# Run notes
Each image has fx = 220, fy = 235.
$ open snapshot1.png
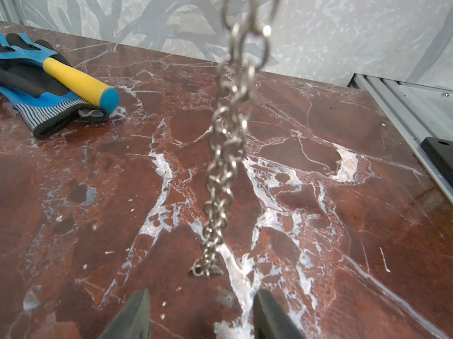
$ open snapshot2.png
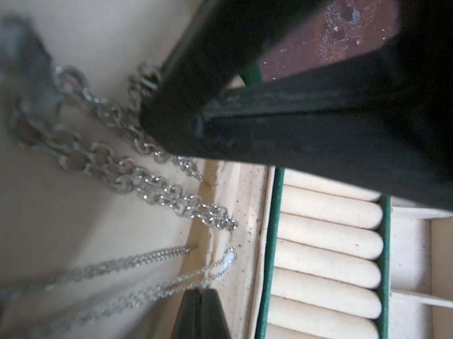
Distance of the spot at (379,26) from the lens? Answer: 0.253m
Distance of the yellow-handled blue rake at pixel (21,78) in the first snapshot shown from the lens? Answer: 0.219m
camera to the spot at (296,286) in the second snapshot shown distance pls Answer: 0.143m
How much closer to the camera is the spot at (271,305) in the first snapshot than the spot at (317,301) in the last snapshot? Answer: 0.058m
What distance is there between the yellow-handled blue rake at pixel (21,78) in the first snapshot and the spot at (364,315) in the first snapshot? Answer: 0.358m
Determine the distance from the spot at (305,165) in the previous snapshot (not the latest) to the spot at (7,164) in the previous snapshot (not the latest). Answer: 0.265m
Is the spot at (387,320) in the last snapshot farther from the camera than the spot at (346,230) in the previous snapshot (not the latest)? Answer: no
